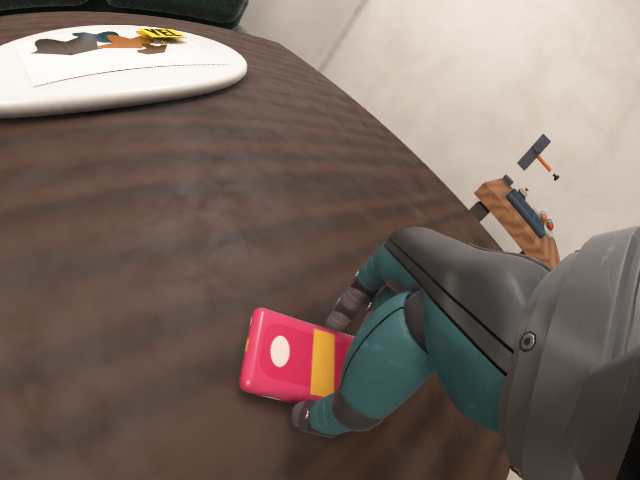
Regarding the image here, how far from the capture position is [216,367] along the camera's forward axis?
14.6cm

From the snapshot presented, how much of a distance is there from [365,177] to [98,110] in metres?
0.344

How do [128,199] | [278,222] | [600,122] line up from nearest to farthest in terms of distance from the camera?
[128,199]
[278,222]
[600,122]

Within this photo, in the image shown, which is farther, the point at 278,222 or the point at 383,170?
the point at 383,170

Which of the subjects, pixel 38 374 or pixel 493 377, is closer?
pixel 493 377

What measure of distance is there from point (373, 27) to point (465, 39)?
2.560 feet

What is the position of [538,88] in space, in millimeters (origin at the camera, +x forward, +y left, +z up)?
(1324, -1375, 953)

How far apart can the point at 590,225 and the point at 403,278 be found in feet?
6.708

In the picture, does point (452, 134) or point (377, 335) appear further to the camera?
point (452, 134)

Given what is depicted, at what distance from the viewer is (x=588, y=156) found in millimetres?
1218

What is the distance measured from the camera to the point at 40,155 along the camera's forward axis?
155 millimetres

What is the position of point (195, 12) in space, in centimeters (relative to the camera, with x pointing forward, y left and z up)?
(109.4, 63.4, 115.9)

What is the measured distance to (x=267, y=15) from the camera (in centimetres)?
161.6

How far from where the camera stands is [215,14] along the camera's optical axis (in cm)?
116.6

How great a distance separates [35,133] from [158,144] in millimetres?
126

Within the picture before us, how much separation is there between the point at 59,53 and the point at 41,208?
251mm

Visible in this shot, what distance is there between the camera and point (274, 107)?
0.414 metres

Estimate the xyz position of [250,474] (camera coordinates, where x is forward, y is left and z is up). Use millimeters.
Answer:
(114, 35, -119)

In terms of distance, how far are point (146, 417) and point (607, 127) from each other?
2.202 metres

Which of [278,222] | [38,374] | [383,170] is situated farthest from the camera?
[383,170]

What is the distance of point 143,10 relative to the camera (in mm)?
972

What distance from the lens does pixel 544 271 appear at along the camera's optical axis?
0.061 meters

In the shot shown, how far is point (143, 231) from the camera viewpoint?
17.5 cm
